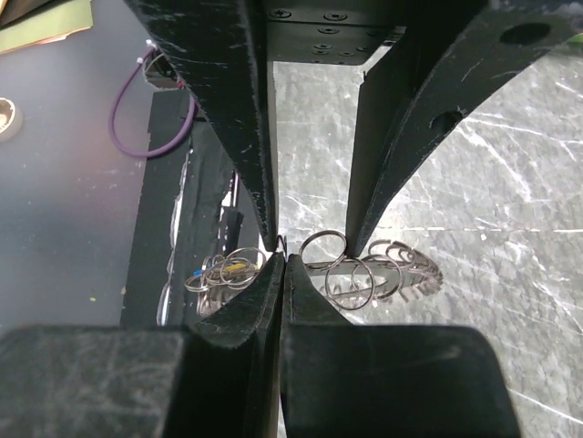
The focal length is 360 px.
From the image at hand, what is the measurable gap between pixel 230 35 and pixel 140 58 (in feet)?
1.770

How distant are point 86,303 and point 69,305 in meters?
0.021

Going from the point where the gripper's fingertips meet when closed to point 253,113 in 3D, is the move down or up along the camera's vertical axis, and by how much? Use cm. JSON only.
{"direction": "up", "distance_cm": 4.5}

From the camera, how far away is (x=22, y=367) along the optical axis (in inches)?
1.26

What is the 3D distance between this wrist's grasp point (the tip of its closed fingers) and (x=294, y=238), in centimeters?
27.0

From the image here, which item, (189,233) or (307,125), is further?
(307,125)

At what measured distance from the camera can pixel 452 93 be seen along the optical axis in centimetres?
8.4

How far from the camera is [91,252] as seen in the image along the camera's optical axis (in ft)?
1.435

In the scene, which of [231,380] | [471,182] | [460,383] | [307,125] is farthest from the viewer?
[307,125]

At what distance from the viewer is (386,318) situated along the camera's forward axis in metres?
0.381

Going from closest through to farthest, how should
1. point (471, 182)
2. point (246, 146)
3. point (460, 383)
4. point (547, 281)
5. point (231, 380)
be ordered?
point (460, 383)
point (231, 380)
point (246, 146)
point (547, 281)
point (471, 182)

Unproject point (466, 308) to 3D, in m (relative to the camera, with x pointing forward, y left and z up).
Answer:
(0.376, -0.178, -0.097)

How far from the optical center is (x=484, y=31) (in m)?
0.064

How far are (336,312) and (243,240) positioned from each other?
0.349 metres

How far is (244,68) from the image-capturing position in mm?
77

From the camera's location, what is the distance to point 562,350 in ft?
1.162

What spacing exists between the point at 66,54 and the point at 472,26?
0.655m

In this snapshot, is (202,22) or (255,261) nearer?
(202,22)

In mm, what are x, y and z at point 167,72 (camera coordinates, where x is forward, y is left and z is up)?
(506, 186, 205)

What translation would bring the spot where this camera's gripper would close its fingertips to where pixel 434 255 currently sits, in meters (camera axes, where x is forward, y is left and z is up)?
(0.247, -0.157, -0.025)

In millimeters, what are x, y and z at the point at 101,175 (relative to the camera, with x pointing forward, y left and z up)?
(470, 260, 55)

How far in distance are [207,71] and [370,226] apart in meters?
0.084

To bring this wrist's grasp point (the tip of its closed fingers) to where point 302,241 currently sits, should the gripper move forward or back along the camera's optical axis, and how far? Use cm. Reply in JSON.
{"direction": "forward", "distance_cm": 26.8}

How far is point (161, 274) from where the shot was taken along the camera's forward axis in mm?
419

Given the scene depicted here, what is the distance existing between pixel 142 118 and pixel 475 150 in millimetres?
437

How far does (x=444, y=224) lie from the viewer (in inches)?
15.98

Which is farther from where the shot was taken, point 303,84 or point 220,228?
point 303,84
